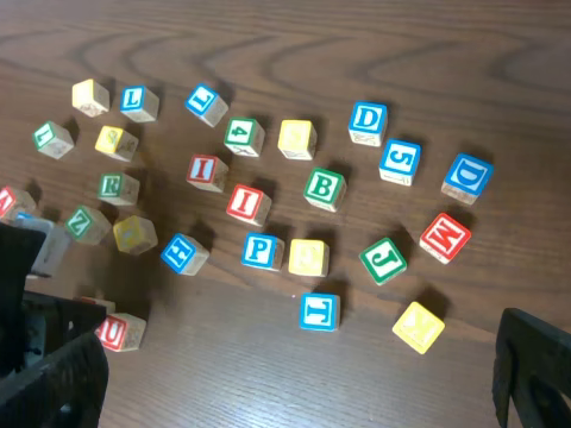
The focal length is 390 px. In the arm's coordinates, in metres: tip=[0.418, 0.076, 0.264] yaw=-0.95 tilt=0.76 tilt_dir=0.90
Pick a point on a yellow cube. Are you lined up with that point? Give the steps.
Yellow cube: pixel (419, 326)
Spot straight below the gripper: (366, 337)
Error right in the image ~ 0.045 m
Error up in the image ~ 0.010 m
Image right, in the arm's axes = (cos(yaw), sin(yaw)) = (cos(-0.95), sin(-0.95)) = (0.582, -0.813)
Image up, in the arm's axes = (-sin(yaw), cos(yaw)) = (0.813, 0.582)
Move = error right * image right + error up * image up = 0.045 * (0.582, -0.813) + 0.010 * (0.813, 0.582) = (0.034, -0.031) m
Goal = tip + move = (0.418, 0.076) + (0.034, -0.031) = (0.452, 0.045) m
Length of the move = sqrt(0.034**2 + (-0.031)**2) = 0.046 m
Lined up (within 0.02 m)? 0.046 >= 0.02, so no
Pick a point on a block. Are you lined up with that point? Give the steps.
Block: pixel (446, 237)
Spot straight below the gripper: (366, 337)
Error right in the image ~ 0.072 m
Error up in the image ~ 0.080 m
Image right, in the arm's axes = (cos(yaw), sin(yaw)) = (cos(-0.95), sin(-0.95)) = (0.582, -0.813)
Image up, in the arm's axes = (-sin(yaw), cos(yaw)) = (0.813, 0.582)
Move = error right * image right + error up * image up = 0.072 * (0.582, -0.813) + 0.080 * (0.813, 0.582) = (0.107, -0.012) m
Goal = tip + move = (0.418, 0.076) + (0.107, -0.012) = (0.525, 0.064) m
Length of the move = sqrt(0.107**2 + (-0.012)**2) = 0.108 m
Lined up (within 0.02 m)? 0.108 >= 0.02, so no
